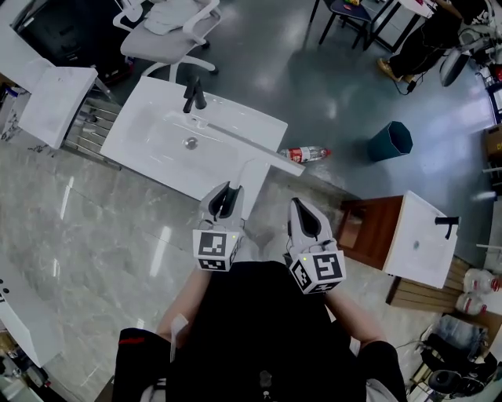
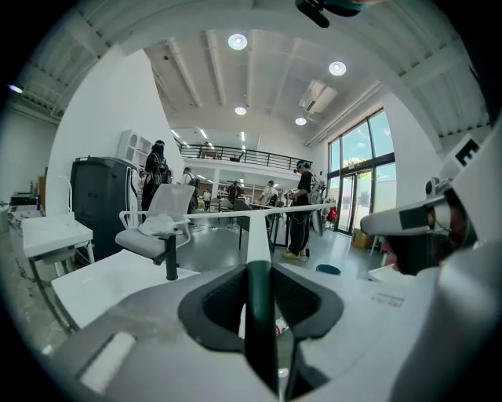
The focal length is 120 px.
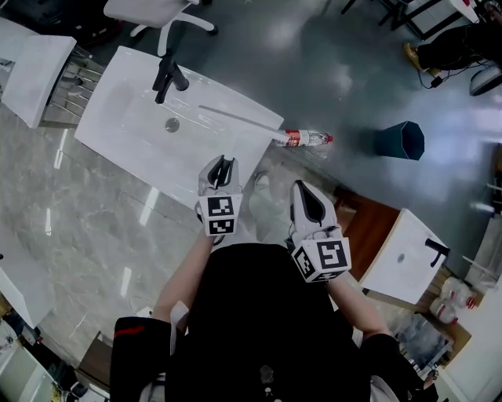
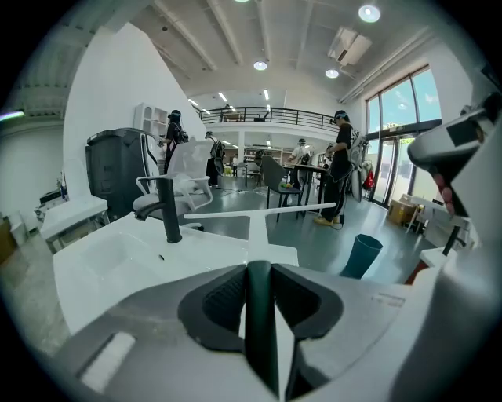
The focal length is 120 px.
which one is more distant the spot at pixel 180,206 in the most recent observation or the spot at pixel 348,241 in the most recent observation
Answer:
spot at pixel 348,241 in the most recent observation
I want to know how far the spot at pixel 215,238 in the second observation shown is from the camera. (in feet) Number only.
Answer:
7.1
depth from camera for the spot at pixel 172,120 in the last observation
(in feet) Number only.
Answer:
5.1
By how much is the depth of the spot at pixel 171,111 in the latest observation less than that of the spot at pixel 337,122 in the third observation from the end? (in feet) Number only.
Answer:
5.0
